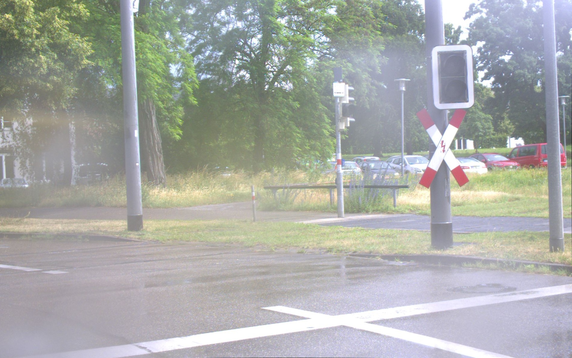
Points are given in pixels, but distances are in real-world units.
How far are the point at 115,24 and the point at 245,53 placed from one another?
13.0 m

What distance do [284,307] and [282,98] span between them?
31.6 metres

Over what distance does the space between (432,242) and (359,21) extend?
2784 cm

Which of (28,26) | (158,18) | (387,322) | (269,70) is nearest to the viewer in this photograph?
(387,322)

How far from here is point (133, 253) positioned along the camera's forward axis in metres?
18.1

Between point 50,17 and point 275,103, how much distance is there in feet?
62.2

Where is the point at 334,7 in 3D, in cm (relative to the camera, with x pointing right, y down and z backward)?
(208, -680, -4182)

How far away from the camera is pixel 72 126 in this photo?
42468mm

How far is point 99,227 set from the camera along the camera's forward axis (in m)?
24.1

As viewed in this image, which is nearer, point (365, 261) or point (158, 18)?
point (365, 261)

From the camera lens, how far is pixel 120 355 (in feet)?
27.0

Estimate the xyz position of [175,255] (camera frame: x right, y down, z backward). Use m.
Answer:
(-1.84, 1.35, -17.24)

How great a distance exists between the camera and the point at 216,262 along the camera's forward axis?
15830mm

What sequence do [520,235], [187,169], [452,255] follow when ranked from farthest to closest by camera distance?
[187,169] → [520,235] → [452,255]

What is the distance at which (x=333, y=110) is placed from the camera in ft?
148

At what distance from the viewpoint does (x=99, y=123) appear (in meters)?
44.6

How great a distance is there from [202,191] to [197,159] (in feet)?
37.5

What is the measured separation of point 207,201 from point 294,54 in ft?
31.3

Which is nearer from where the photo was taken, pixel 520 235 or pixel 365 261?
pixel 365 261

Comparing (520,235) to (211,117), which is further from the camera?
(211,117)

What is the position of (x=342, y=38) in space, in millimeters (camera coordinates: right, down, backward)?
(2588, -6046, -45317)

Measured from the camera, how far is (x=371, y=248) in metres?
16.9

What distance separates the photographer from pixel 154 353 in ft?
27.0
